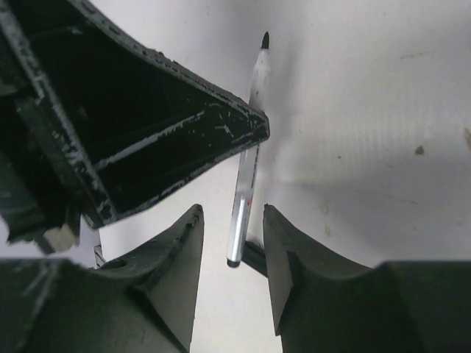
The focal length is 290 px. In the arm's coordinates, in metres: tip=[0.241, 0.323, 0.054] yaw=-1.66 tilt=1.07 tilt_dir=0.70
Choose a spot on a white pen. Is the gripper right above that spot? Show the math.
White pen: pixel (247, 165)
Spot straight below the gripper: (283, 200)
Gap right in the image ≈ -0.004 m
Gap up in the image ≈ 0.024 m
Image right, in the arm's axes = (cos(yaw), sin(yaw)) = (cos(-1.66), sin(-1.66)) = (-0.089, -0.996)
Image up, in the arm's axes = (-sin(yaw), cos(yaw)) = (0.996, -0.089)
Move = gap right × image right + gap up × image up = -0.004 × (-0.089, -0.996) + 0.024 × (0.996, -0.089) = (0.024, 0.002) m
Target = tip + move = (0.241, 0.323) + (0.024, 0.002) = (0.265, 0.325) m
Length of the move = √(0.024² + 0.002²) = 0.024 m
Lined up (within 0.02 m)? 0.024 ≥ 0.02, so no
